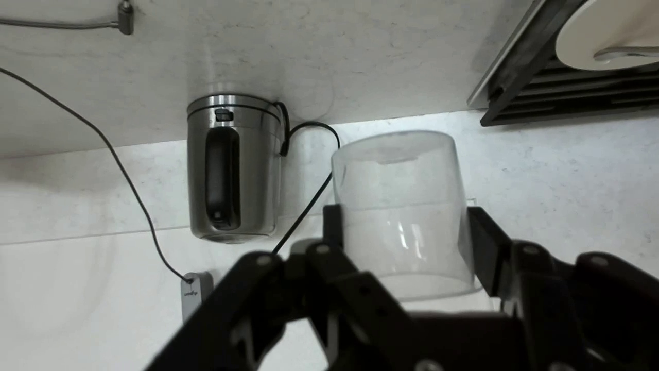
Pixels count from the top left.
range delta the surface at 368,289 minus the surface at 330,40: -318 mm.
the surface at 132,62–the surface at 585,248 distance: 686 mm.
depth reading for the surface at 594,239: 597 mm.
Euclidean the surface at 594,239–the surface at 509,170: 166 mm.
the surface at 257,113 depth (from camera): 526 mm.
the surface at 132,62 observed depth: 421 mm.
